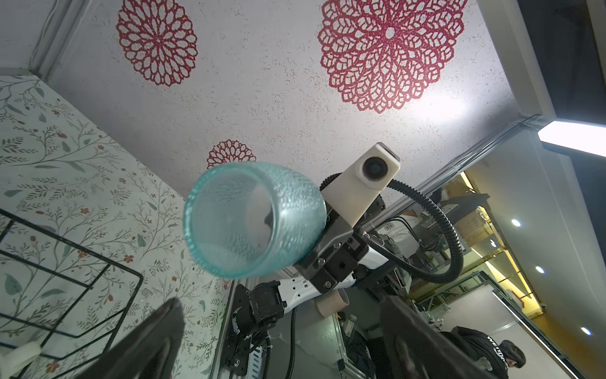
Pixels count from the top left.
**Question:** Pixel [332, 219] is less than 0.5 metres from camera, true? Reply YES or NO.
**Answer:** YES

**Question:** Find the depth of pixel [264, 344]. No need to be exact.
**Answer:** 0.58 metres

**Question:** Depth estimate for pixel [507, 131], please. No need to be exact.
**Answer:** 0.65 metres

